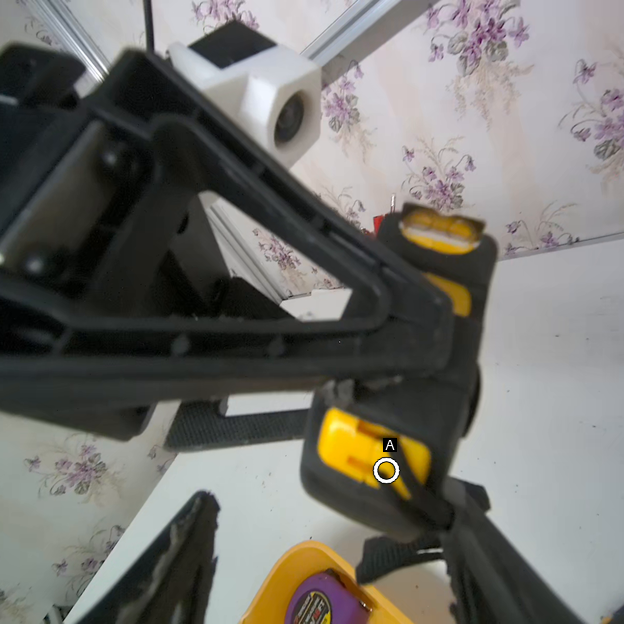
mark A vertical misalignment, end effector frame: up: 30 mm
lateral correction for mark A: right: 12 mm
